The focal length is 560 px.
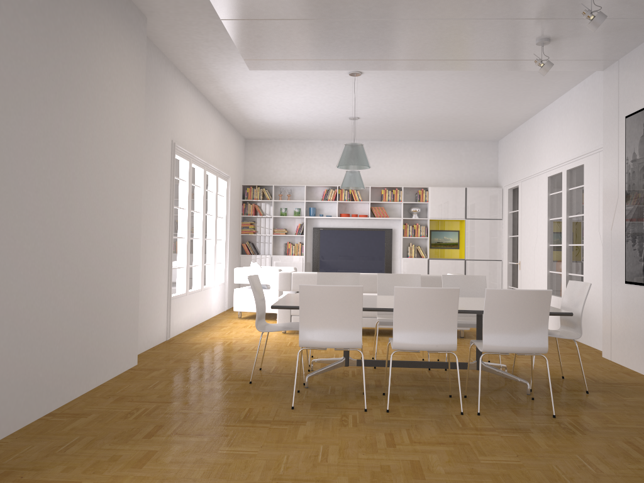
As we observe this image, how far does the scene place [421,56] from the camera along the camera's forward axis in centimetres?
616

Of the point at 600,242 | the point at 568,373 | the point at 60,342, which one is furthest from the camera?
the point at 600,242

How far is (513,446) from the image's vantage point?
3422 mm

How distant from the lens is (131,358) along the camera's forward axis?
5.41 metres

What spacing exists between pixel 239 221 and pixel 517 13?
24.9 feet

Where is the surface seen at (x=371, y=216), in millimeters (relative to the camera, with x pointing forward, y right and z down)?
(11730, 1052, -290)

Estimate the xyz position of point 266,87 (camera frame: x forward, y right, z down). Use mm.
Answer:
(8054, -795, -2062)

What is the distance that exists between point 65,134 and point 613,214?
5572 millimetres

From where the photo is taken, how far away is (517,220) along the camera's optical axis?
11067mm

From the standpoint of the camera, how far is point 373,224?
11.7 m

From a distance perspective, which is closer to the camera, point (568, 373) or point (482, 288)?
point (568, 373)

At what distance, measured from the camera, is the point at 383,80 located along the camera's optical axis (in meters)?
7.65

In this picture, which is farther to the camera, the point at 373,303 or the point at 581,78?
the point at 581,78

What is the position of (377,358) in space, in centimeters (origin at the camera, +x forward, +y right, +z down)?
(611, 61, 141)

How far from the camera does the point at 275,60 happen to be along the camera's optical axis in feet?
20.9

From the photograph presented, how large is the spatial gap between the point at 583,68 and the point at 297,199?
258 inches

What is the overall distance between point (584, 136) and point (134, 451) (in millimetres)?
6681

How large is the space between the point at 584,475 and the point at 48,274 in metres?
3.58

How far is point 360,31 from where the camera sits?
5.46 meters

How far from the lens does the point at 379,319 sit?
566 cm

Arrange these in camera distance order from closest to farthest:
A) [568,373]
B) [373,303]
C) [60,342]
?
1. [60,342]
2. [373,303]
3. [568,373]

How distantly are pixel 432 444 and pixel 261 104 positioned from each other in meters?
6.72

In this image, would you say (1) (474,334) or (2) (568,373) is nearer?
(2) (568,373)
